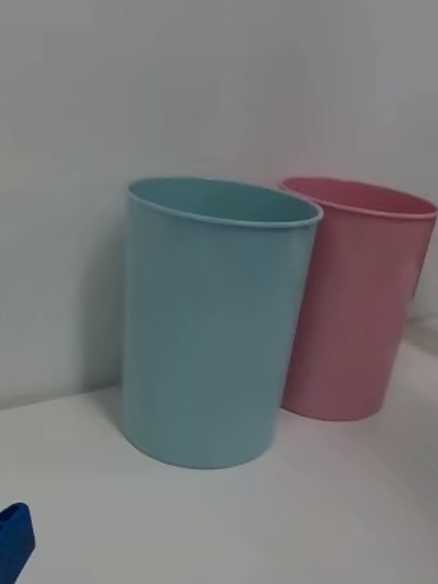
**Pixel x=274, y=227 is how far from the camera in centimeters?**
42.0

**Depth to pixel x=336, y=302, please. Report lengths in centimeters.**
53.5

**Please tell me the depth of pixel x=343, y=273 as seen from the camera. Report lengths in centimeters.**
52.7

